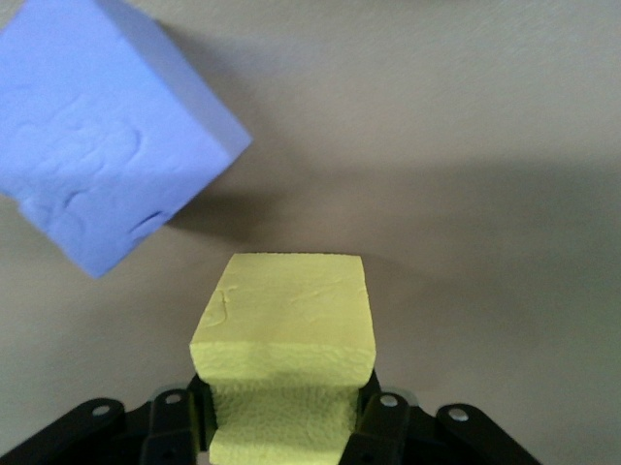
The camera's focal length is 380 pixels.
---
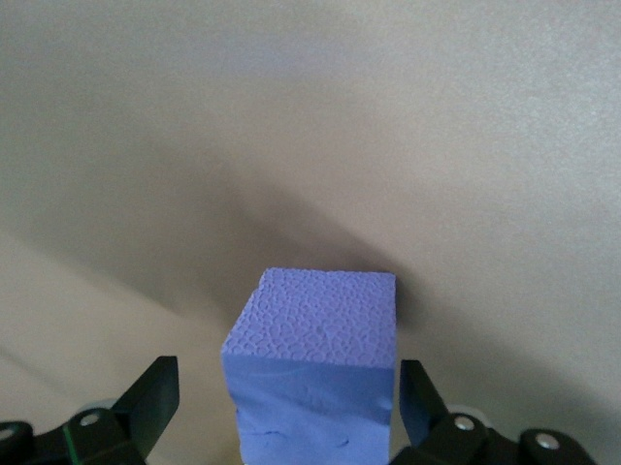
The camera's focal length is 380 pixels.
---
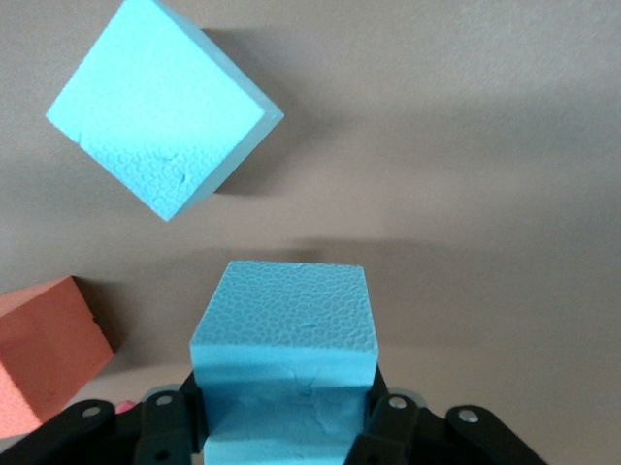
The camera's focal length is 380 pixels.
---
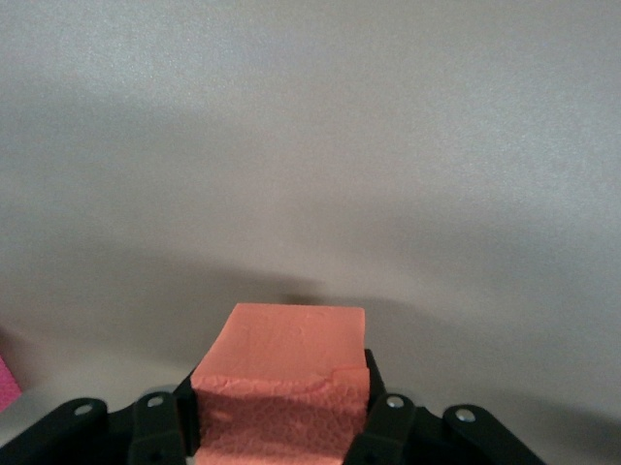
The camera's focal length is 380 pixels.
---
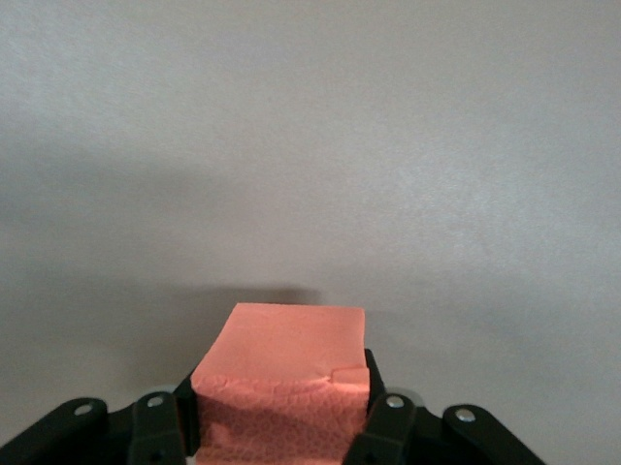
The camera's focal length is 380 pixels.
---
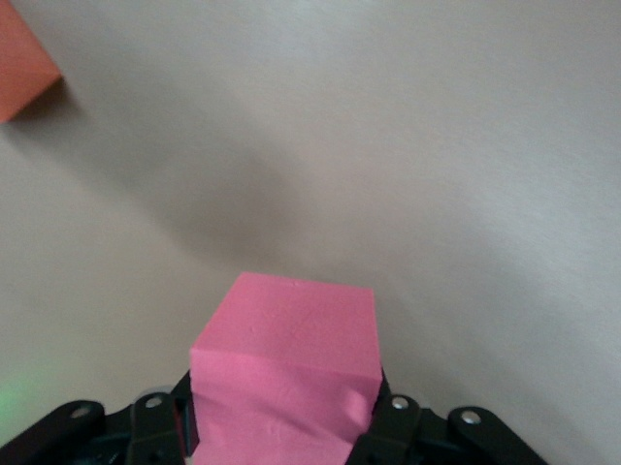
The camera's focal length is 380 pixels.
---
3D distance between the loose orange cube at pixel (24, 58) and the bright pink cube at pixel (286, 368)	0.236 metres
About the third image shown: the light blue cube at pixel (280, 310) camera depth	0.135 metres
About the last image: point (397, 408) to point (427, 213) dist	0.151 metres
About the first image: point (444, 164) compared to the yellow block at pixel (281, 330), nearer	The yellow block at pixel (281, 330)
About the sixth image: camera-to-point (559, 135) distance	0.214 metres
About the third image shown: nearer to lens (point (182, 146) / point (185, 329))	Point (182, 146)
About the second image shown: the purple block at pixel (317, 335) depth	0.127 metres
